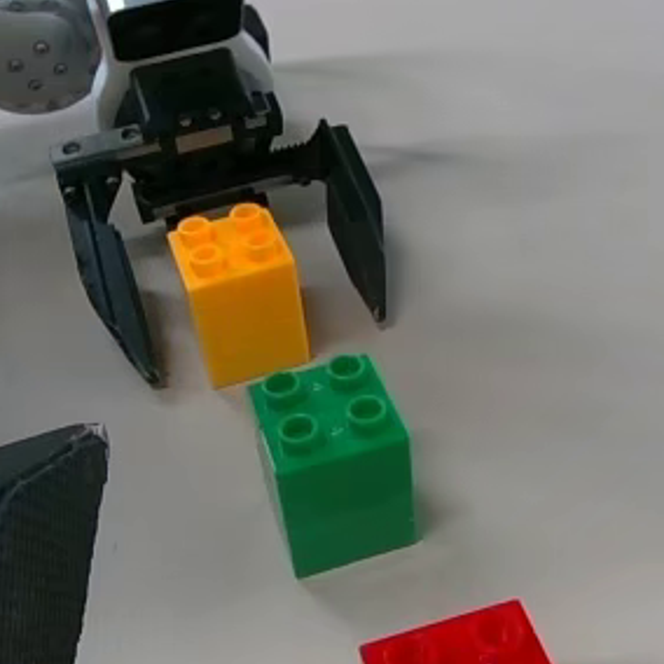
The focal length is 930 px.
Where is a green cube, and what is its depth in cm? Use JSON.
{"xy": [335, 440], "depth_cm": 20.0}
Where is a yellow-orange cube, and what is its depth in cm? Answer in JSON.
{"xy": [237, 265], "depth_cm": 25.2}
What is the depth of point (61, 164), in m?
0.29
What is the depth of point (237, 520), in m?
0.23
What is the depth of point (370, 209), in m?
0.29
